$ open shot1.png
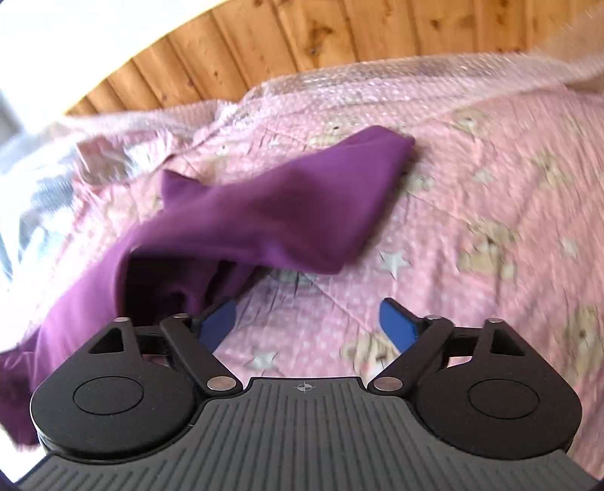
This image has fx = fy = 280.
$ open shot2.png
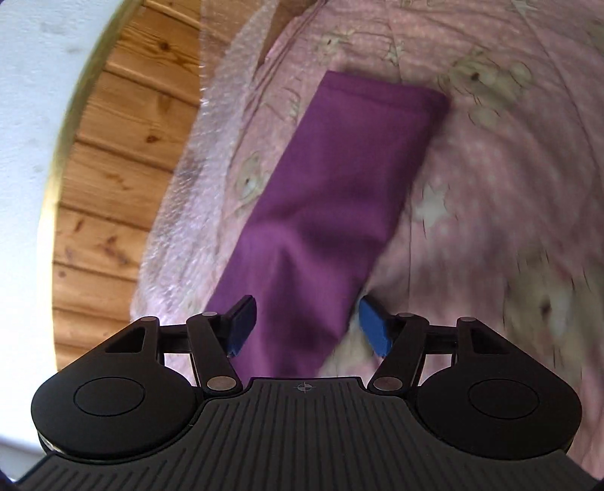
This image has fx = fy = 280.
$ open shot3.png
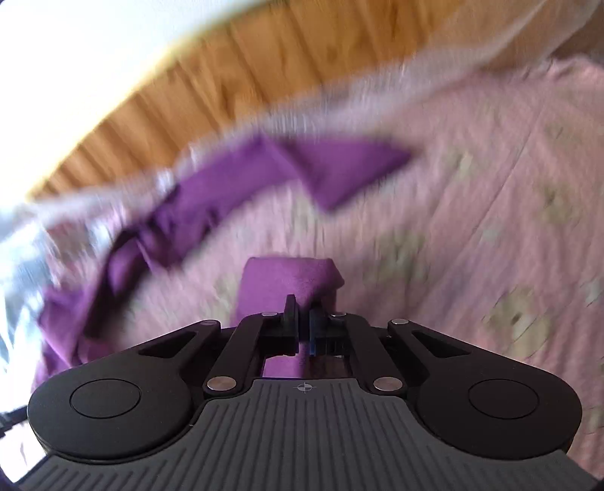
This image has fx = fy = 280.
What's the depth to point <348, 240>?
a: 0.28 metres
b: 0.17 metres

a

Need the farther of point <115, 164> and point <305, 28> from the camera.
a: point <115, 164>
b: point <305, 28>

a

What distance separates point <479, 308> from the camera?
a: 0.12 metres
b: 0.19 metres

b

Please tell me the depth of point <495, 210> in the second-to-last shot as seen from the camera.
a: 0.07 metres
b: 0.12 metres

b

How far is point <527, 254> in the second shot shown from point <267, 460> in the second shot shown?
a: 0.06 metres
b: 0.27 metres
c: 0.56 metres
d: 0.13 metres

d

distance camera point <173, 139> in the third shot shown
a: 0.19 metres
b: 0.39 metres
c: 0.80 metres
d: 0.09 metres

b

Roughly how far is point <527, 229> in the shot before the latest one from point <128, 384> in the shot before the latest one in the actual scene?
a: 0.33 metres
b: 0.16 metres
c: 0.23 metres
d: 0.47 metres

b

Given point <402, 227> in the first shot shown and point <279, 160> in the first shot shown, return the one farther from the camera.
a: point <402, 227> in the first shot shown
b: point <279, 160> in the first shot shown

b

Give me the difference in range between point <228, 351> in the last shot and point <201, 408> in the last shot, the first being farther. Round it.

0.02 metres

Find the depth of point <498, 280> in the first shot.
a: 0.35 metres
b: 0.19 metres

b

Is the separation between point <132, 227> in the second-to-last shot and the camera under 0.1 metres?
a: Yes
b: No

b

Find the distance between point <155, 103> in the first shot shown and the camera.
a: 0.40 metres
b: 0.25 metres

a

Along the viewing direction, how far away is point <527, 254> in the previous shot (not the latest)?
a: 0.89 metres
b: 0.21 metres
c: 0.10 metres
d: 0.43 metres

c

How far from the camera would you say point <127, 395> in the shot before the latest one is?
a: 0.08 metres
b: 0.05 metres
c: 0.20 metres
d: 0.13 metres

b

